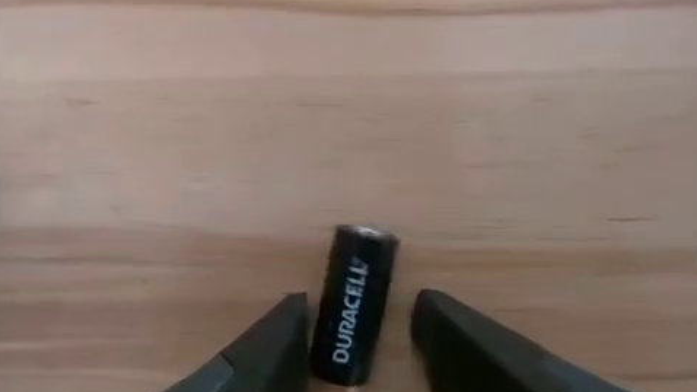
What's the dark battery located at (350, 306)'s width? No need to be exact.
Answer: 13 millimeters
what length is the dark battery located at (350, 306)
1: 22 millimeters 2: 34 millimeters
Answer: 2
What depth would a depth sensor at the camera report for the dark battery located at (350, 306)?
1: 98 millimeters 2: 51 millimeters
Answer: 1
